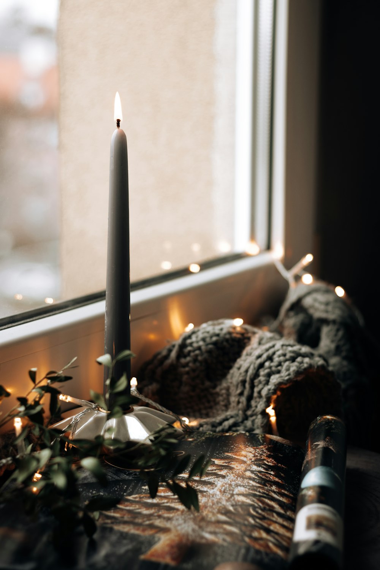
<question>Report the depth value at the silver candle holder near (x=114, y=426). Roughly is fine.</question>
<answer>Approximately 67 centimeters</answer>
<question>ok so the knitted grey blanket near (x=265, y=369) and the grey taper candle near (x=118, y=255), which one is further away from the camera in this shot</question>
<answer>The knitted grey blanket</answer>
